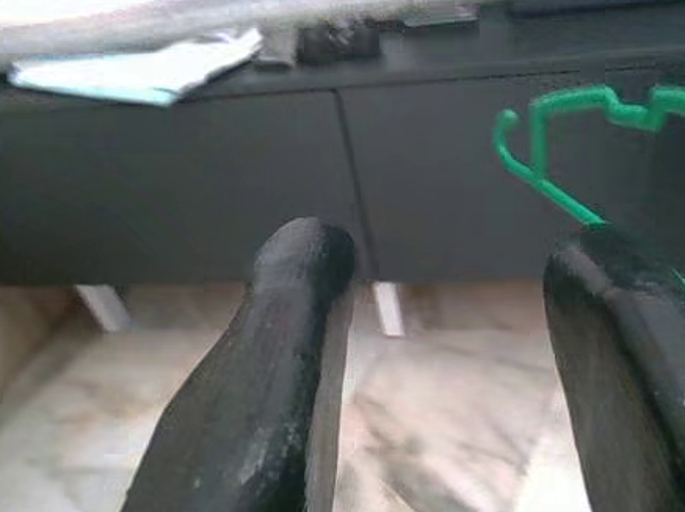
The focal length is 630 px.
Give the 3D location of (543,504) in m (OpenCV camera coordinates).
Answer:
(0.279, 0.346, 0.857)

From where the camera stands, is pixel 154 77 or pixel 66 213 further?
pixel 66 213

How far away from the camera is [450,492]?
902mm

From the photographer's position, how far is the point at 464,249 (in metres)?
0.867

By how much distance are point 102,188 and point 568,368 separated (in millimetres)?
938

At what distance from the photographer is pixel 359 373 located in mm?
1118

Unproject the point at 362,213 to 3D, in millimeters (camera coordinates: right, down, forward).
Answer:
(30, -58, 873)

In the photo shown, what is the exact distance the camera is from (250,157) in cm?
85.5

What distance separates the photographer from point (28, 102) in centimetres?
88.2

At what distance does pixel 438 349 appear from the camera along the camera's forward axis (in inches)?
44.19

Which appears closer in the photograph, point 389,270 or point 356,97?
point 356,97

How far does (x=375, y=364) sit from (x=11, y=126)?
673 mm

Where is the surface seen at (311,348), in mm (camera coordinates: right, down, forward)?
(-3, 10, 68)

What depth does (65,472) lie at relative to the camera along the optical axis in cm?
106.7

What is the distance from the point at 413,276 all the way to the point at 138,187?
1.358ft

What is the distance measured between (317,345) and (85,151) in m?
0.919

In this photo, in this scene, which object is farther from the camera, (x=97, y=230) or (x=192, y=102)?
(x=97, y=230)

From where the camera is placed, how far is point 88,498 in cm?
101.2

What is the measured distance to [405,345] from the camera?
3.772 ft

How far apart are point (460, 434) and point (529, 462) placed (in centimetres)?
11.4

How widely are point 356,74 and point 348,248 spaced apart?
685mm
